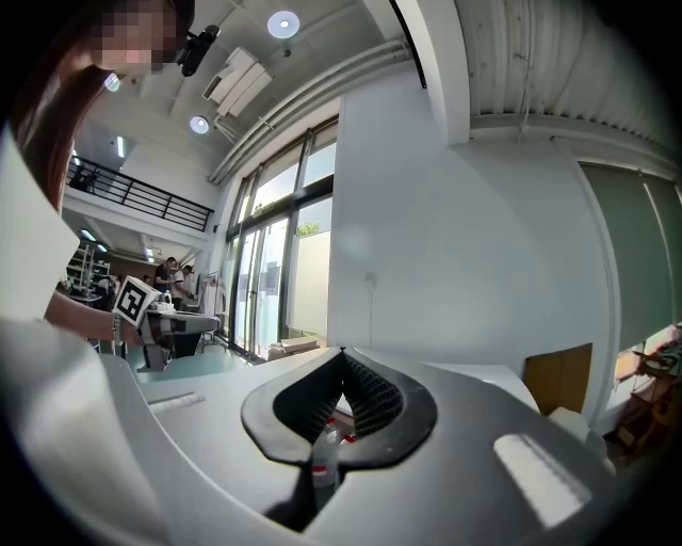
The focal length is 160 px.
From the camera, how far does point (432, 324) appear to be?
93.7 centimetres

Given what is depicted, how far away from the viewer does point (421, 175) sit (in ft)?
3.840

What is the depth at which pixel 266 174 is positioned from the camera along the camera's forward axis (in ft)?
12.194

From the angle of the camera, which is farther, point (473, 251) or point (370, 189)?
point (370, 189)

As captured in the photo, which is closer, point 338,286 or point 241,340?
point 338,286

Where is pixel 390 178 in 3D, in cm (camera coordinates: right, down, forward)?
(43.8, -79.8, 132.0)

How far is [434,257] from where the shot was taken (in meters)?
1.019

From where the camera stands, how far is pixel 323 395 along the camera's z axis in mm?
79

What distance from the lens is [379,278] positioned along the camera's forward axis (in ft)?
3.927

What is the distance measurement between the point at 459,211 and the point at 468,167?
1.410ft

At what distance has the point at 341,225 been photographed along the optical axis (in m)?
1.487

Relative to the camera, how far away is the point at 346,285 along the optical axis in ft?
4.356

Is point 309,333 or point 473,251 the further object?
point 309,333

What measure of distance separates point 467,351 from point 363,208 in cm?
135.5

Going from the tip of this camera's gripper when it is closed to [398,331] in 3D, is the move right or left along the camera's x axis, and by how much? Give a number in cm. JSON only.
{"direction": "right", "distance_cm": 39.5}

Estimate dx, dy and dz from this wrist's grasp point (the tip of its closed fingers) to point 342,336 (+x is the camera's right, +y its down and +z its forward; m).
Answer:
(0.009, 0.517, 1.139)

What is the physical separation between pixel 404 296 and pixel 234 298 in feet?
10.799

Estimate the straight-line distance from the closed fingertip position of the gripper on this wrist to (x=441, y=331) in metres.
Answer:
1.084

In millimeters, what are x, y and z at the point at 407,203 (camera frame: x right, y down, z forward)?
(527, -512, 1195)

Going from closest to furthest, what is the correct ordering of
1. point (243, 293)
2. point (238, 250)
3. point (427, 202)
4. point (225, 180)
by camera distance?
point (427, 202) → point (243, 293) → point (238, 250) → point (225, 180)

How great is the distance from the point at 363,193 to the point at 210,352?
12.008 ft

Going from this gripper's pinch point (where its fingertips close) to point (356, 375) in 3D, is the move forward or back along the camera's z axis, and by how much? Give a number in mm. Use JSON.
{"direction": "back", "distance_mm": 19}

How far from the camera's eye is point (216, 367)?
1.863m

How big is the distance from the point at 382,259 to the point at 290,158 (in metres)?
3.518

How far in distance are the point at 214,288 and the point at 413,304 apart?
3.450 m

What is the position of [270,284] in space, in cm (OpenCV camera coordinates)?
(-113.3, 27.7, 239.0)

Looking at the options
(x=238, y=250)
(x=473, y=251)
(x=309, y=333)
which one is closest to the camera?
(x=473, y=251)
